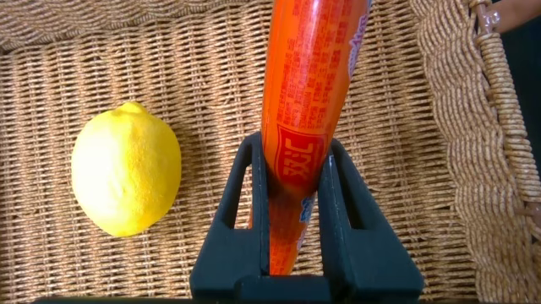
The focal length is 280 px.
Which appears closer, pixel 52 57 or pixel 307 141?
pixel 307 141

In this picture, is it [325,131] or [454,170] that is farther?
[454,170]

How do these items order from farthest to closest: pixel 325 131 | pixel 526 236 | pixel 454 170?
pixel 454 170 > pixel 526 236 > pixel 325 131

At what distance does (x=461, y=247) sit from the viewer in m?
0.193

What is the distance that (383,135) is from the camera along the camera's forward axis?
0.684ft

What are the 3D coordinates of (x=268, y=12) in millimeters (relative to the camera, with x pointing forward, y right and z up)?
(219, 0, 115)

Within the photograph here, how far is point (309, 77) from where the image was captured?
85 mm

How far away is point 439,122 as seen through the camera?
0.642 feet

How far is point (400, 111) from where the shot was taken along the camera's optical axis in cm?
20.7

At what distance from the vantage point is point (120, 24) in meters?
0.225

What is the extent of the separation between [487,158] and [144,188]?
0.685ft

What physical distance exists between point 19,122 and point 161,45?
0.142 meters

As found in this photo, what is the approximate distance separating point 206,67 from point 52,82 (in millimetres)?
134

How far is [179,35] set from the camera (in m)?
0.226

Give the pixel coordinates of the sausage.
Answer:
(306,118)

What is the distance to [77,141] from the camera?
0.560 feet

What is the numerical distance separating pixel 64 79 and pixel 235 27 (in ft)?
0.500

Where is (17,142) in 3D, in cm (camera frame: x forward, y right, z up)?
(23.3, -21.6, 1.1)
